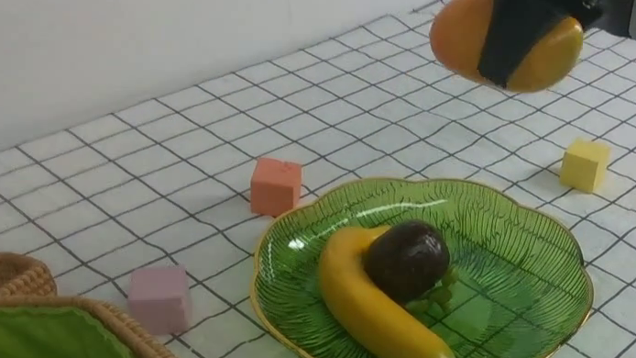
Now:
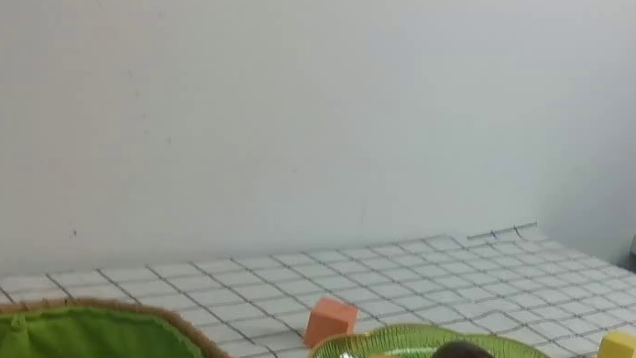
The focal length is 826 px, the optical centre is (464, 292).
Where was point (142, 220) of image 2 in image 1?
[49, 79]
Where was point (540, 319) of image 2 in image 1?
[498, 124]
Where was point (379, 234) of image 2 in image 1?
[316, 32]
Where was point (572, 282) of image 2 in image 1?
hidden
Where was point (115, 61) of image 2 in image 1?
out of view
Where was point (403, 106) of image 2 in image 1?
out of view
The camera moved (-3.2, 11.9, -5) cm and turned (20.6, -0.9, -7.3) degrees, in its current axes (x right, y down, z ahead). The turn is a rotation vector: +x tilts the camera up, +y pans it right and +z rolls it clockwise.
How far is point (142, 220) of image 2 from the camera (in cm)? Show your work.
Same point in image 1: (49, 79)
Lens distortion: small
Without the rotation = (49, 79) rotated by (-20.6, 0.9, 7.3) degrees = (90, 333)
Disparity in y = 333 − 220 = 113 px
Pixels from centre = 333 − 292 = 41 px
Depth = (focal length × move down − pixels from centre × move ahead) ÷ disparity = (826 × 11.9 − 41 × (-5)) ÷ 113 = (9829.4 − (-205)) ÷ 113 = 10034.4 ÷ 113 = 88.8 cm
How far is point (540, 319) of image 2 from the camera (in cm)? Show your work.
Same point in image 1: (498, 124)
Lens distortion: small
Without the rotation = (498, 124) rotated by (-20.6, 0.9, 7.3) degrees = (513, 430)
Disparity in y = 430 − 319 = 111 px
Pixels from centre = 430 − 292 = 138 px
Depth = (focal length × move down − pixels from centre × move ahead) ÷ disparity = (826 × 11.9 − 138 × (-5)) ÷ 111 = (9829.4 − (-690)) ÷ 111 = 10519.4 ÷ 111 = 94.8 cm
